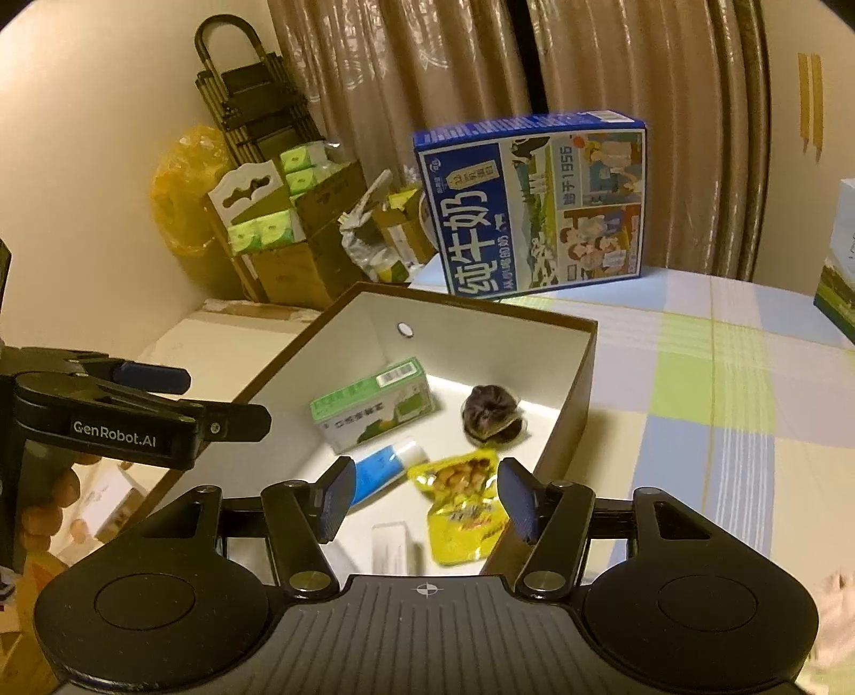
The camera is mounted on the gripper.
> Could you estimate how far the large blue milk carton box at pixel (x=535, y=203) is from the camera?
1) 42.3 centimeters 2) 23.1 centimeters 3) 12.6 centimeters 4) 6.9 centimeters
1)
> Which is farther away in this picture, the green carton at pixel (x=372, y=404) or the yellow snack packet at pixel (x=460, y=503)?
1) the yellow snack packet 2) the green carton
2)
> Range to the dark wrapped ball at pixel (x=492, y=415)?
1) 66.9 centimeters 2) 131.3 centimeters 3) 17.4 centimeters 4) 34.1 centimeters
4)
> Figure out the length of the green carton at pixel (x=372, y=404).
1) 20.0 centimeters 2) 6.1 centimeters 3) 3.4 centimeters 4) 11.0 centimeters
4)
